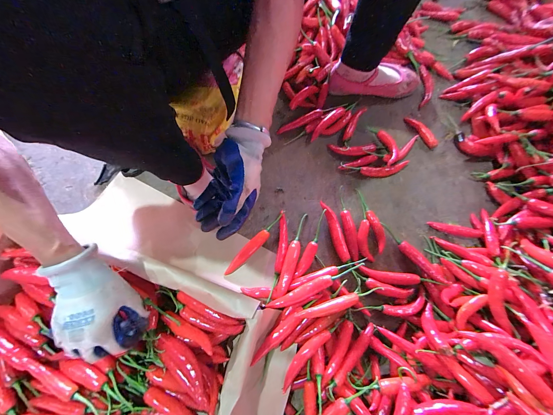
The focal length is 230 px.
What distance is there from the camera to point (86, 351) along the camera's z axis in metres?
0.285

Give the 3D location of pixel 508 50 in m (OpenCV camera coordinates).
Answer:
(0.565, -0.383, 0.567)

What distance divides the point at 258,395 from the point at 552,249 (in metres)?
0.553

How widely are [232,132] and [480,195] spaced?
1.808ft

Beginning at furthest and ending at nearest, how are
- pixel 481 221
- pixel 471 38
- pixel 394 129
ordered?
pixel 471 38
pixel 394 129
pixel 481 221

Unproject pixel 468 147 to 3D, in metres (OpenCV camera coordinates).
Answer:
(0.434, -0.136, 0.524)

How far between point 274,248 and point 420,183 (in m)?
0.362

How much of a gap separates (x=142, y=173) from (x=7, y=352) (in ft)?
1.229

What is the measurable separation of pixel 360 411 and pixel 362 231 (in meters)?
0.304

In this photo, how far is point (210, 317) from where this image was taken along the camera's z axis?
38.5 cm

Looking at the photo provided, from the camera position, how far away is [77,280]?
0.279 metres

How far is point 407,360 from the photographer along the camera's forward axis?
419 mm

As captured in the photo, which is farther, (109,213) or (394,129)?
(394,129)

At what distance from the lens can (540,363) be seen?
1.089 feet

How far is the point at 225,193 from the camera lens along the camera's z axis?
37.3 cm

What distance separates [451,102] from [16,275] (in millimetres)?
959

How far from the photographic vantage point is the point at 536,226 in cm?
43.7

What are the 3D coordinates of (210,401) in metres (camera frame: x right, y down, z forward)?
(-0.097, 0.286, 0.342)

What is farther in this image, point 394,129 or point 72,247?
point 394,129

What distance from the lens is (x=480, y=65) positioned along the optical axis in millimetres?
582

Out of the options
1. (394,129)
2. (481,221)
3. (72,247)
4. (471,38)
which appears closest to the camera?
(72,247)

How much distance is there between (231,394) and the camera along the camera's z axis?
312 millimetres

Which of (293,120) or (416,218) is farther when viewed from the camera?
(293,120)
